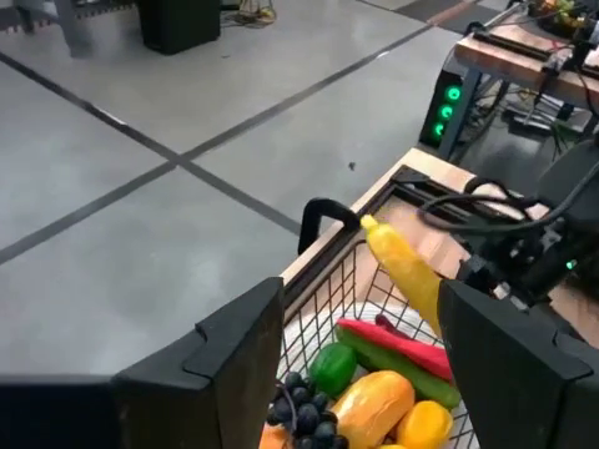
Input: Which has the larger depth value, the spot at pixel (272, 55) or the spot at pixel (454, 82)?
Output: The spot at pixel (272, 55)
Input: what is distance of the spot at pixel (342, 348) to the camera
Output: 0.46 meters
Input: i need the depth for the spot at pixel (147, 215)
Output: 1.90 meters
Input: Between the spot at pixel (255, 393) and the spot at pixel (0, 245), what's closest to the camera?
Output: The spot at pixel (255, 393)
